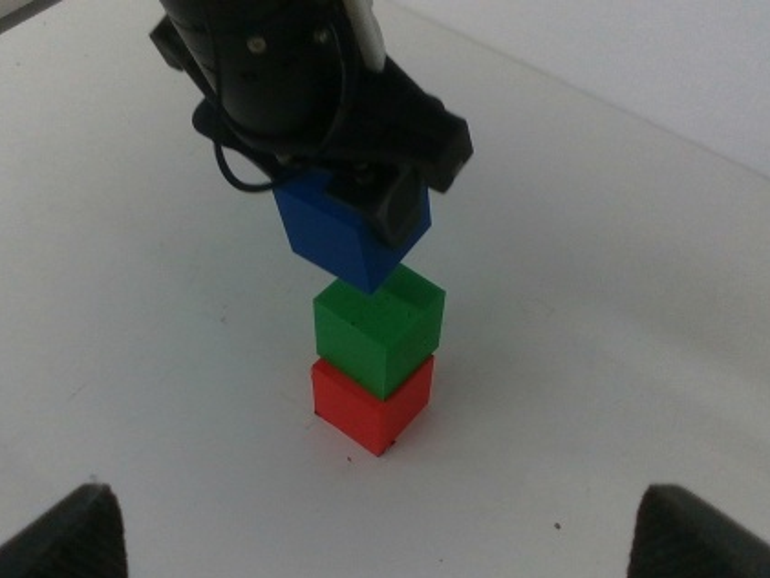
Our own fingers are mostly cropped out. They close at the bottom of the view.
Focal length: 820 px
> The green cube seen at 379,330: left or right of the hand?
right
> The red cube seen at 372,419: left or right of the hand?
right
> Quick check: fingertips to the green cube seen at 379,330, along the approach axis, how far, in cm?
27.8 cm
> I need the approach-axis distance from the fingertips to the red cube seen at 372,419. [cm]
30.7 cm
